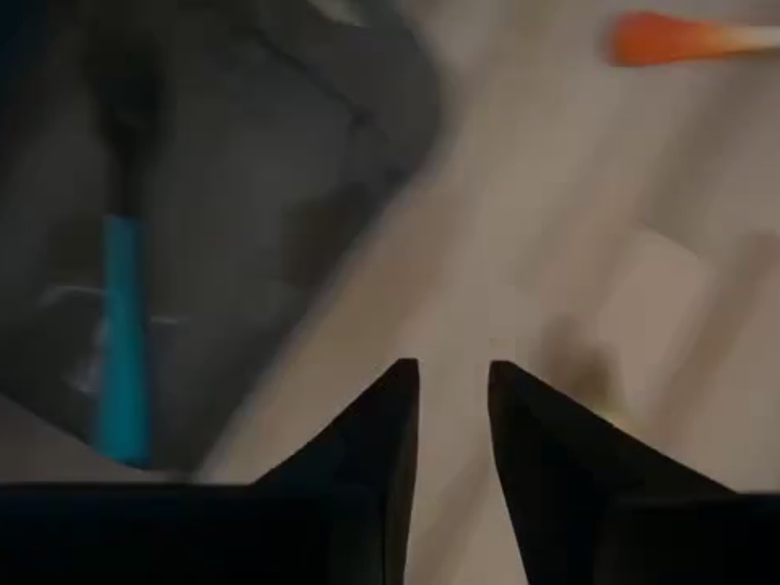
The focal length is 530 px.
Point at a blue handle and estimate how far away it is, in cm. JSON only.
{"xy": [124, 416], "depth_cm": 21.1}
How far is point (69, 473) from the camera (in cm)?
21.1
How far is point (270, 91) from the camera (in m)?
0.205
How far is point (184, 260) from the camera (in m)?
0.208
